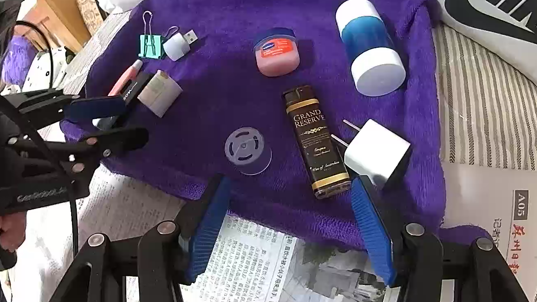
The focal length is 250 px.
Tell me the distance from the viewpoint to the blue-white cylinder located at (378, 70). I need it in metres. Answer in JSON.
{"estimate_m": 0.150}

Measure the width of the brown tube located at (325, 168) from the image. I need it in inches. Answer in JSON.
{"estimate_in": 0.8}

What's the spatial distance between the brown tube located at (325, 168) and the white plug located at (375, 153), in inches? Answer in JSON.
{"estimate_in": 1.3}

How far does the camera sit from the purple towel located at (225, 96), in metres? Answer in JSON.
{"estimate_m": 0.199}

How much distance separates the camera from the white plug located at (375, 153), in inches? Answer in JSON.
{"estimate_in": 5.0}

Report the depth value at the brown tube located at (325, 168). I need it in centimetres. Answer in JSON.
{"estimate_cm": 14.5}

